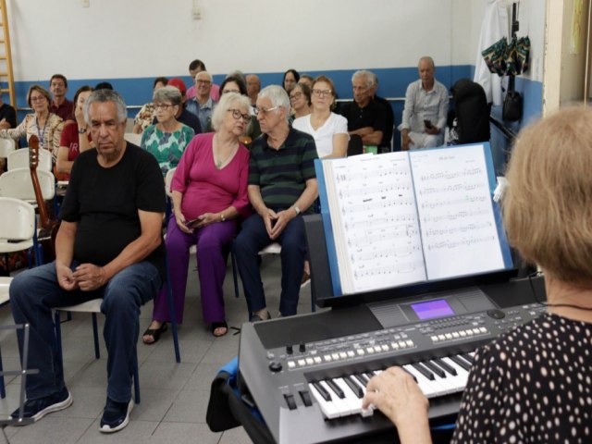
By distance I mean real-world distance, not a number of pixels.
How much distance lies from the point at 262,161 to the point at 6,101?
243 inches

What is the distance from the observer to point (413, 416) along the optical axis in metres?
1.12

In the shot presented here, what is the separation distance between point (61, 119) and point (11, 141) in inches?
22.8

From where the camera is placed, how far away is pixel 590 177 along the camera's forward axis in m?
0.88

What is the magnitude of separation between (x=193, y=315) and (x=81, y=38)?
5.73 m

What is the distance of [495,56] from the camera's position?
15.2 feet

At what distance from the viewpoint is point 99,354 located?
3.13 meters

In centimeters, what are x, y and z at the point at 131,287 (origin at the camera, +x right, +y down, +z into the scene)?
(-67, 27, 254)

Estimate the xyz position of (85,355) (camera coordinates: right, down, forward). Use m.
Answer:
(-1.07, 0.68, 3.15)

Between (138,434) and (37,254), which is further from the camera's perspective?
(37,254)

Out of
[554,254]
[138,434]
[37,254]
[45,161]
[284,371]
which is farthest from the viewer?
[45,161]

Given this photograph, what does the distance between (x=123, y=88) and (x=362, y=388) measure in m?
7.48

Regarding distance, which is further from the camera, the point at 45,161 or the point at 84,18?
the point at 84,18

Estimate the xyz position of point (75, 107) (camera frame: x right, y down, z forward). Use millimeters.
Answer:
(-1948, -1009, 5480)

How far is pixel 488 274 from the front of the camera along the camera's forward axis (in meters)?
1.62

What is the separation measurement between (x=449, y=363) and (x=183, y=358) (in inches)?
78.6

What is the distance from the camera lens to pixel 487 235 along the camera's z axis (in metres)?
1.64

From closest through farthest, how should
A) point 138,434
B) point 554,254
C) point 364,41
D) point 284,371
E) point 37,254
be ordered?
1. point 554,254
2. point 284,371
3. point 138,434
4. point 37,254
5. point 364,41

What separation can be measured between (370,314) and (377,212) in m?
0.26

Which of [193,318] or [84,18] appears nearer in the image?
[193,318]

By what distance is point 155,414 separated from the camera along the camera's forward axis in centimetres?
256

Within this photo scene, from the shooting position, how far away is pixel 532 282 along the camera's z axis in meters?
1.60

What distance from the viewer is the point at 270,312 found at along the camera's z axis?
3631 mm
